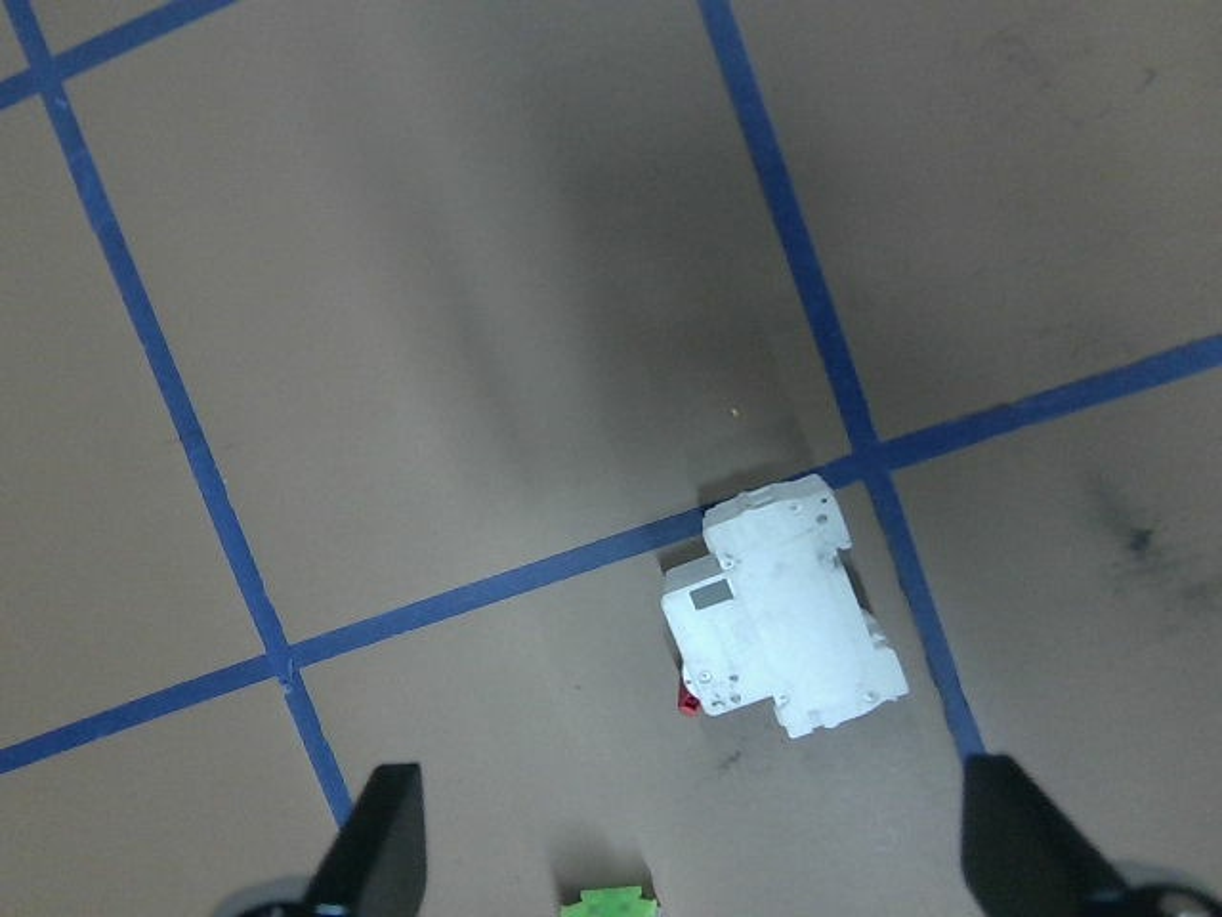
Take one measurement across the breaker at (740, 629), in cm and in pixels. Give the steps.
Real size ~ 6.1 cm
Edges: (677, 654), (850, 586)
Size in the image = sqrt((850 - 677)**2 + (654 - 586)**2) = 186 px
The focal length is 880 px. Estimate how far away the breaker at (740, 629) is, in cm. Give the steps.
Depth = focal length * real size / size in the image = 880 * 6.1 / 186 = 28.9 cm
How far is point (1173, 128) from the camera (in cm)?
29.7
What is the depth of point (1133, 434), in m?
0.31
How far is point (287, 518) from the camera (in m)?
0.34
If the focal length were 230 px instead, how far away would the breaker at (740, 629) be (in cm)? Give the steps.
Depth = focal length * real size / size in the image = 230 * 6.1 / 186 = 7.5 cm
